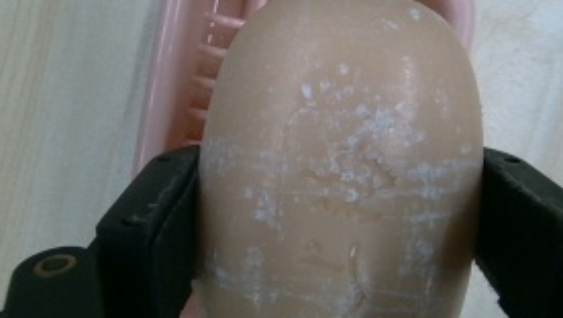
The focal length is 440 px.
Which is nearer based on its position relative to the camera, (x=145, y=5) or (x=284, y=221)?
(x=284, y=221)

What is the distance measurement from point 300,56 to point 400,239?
0.04 meters

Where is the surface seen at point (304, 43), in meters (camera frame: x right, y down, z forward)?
(0.004, -0.020, 0.076)

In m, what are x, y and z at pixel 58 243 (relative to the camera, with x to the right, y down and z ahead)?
(-0.080, 0.030, 0.162)

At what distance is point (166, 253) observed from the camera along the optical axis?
7.3cm

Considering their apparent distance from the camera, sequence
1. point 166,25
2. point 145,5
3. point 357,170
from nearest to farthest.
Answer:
point 357,170 → point 166,25 → point 145,5

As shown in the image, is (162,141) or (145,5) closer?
(162,141)

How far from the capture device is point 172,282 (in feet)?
0.25

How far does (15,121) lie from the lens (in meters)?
0.16

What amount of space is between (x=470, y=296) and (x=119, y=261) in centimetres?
13.1

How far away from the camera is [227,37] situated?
13.7 cm

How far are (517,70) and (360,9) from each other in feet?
0.31

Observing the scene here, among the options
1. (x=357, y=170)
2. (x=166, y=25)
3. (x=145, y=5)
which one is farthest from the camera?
(x=145, y=5)

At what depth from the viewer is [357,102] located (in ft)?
0.24

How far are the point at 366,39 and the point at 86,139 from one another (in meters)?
0.12

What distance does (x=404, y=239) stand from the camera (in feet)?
0.25

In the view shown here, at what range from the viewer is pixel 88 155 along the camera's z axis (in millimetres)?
158

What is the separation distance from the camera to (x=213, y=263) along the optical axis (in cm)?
8.2

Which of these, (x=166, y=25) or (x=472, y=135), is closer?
(x=472, y=135)

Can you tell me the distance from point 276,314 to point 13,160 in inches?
5.06

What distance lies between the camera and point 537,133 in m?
0.15

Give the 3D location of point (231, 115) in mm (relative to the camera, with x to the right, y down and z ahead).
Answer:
(-9, -8, 79)
